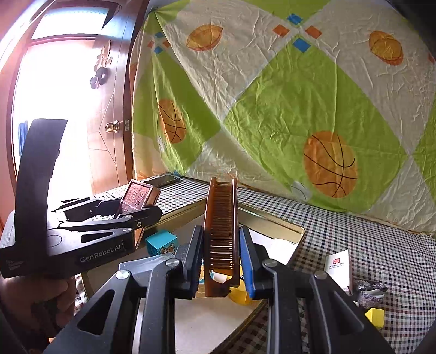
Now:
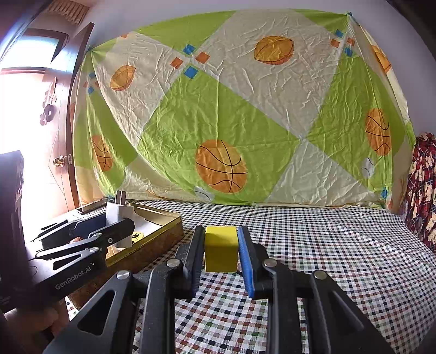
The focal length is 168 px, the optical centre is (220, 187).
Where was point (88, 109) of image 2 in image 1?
[155, 70]
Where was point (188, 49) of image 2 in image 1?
[294, 19]
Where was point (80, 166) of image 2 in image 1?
[139, 134]
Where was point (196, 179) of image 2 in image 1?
[299, 173]
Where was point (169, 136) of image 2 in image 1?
[273, 114]
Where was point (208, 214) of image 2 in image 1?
[308, 218]
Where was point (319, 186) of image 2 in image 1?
[410, 209]
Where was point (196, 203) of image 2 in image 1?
[288, 200]
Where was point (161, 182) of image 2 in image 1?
[249, 166]
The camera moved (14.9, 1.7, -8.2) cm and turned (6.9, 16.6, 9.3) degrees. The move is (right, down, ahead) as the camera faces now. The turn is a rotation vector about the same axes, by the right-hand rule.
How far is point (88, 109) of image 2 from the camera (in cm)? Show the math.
Match in image 1: (155, 70)
Lens distortion: too large to triangulate
Depth ≈ 52.6 cm
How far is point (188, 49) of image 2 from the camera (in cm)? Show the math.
Match in image 1: (294, 19)
Lens distortion: too large to triangulate
Depth ≈ 40.9 cm
